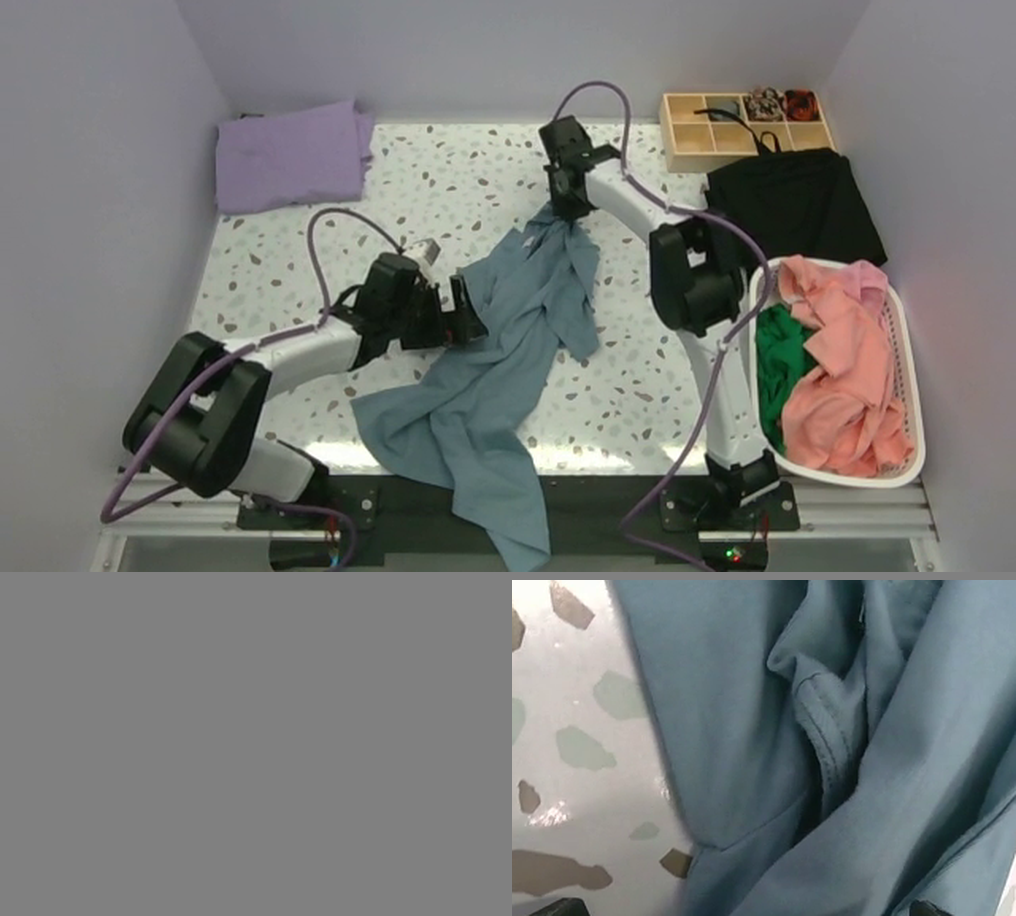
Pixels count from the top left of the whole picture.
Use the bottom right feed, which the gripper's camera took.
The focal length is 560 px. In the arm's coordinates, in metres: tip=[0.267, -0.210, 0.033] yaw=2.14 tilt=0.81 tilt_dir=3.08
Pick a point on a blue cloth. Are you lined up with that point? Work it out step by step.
Blue cloth: at (881, 831)
Where the gripper would land if lowered straight down: (705, 885)
Error right in the picture ≈ 0.035 m
Error up in the picture ≈ 0.020 m
Picture right, in the arm's axes = (cos(yaw), sin(yaw)) = (cos(2.14), sin(2.14)) = (-0.539, 0.842)
Picture up, in the arm's axes = (-sin(yaw), cos(yaw)) = (-0.842, -0.539)
Move = error right × picture right + error up × picture up = 0.035 × (-0.539, 0.842) + 0.020 × (-0.842, -0.539) = (-0.036, 0.019) m
New position = tip + move = (0.267, -0.210) + (-0.036, 0.019) = (0.231, -0.191) m
Distance to move = √((-0.036)² + 0.019²) = 0.041 m
Lined up (within 0.02 m)? 0.041 ≥ 0.02, so no
